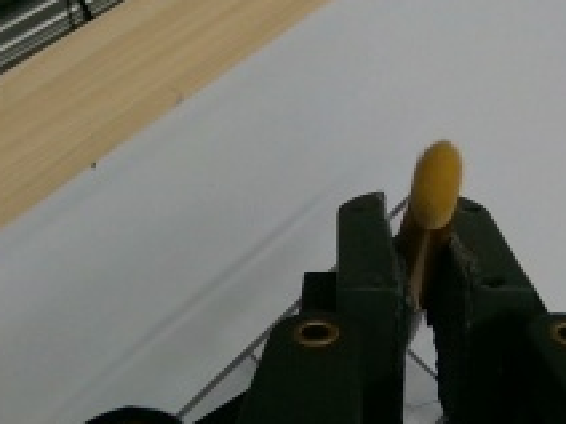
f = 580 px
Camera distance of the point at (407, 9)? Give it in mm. 359mm.
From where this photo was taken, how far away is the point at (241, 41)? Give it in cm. 38.0cm.
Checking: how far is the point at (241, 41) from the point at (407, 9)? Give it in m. 0.109m.
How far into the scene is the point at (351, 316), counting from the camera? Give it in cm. 8.2cm.
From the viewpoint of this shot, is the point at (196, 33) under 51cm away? Yes.
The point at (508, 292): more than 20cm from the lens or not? No.
